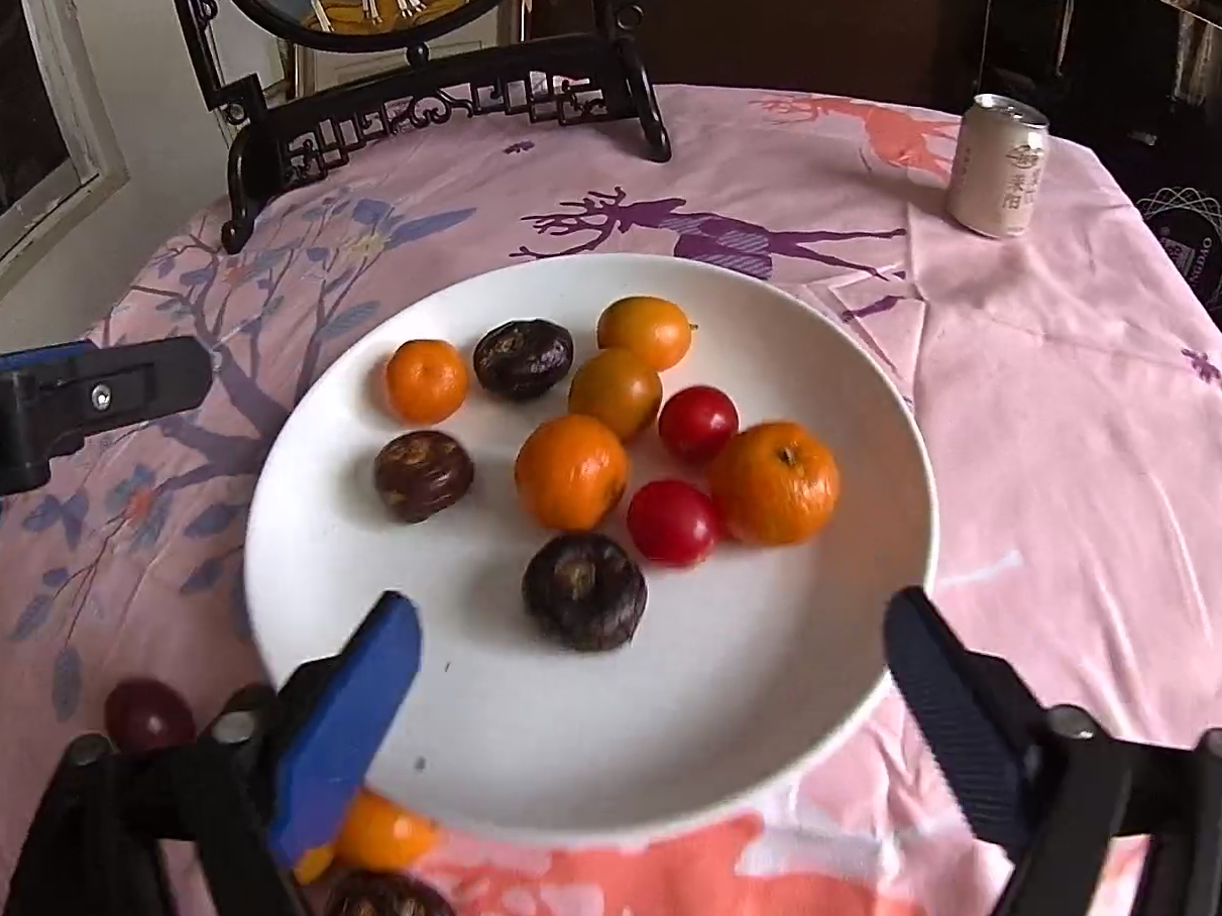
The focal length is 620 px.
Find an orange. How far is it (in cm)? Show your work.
Location: (774, 480)
Endpoints: (719, 512), (831, 456)
Apparent size = √((831 − 719)² + (512 − 456)²) = 125 px
Real size ≈ 4.3 cm
Depth = focal length × real size / apparent size = 620 × 4.3 / 125 = 21.3 cm
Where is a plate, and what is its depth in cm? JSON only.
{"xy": [752, 667], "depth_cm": 19.0}
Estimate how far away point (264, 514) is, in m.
0.203
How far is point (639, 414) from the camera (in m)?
0.235
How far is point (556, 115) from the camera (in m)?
0.488
